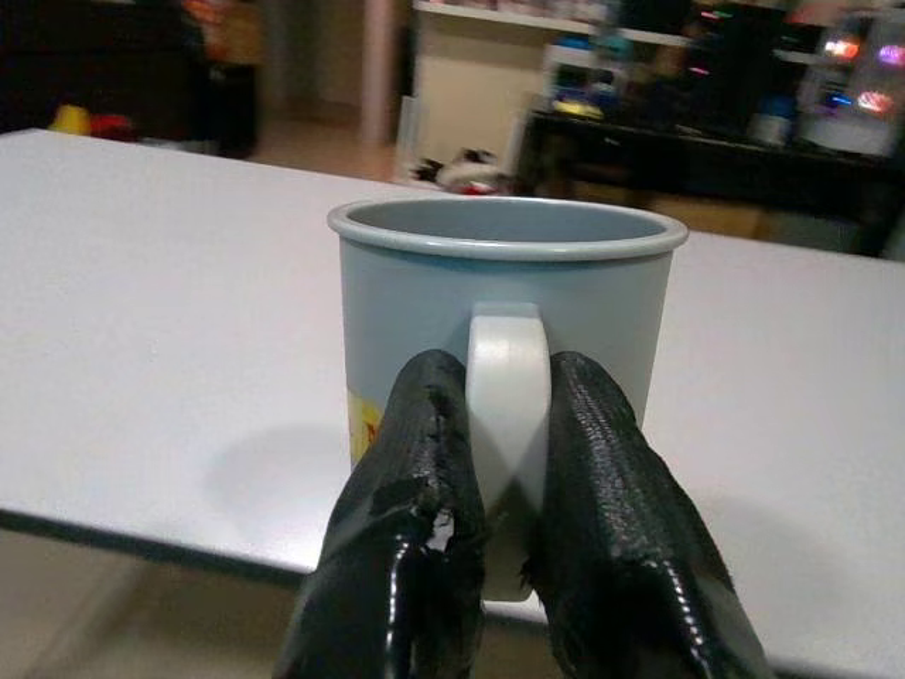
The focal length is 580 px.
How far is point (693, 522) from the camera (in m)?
0.061
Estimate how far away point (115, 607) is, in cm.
86.2
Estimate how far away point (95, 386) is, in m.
0.353
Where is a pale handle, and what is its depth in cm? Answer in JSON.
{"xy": [506, 382], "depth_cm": 7.9}
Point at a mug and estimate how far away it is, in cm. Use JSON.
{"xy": [504, 283], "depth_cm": 10.1}
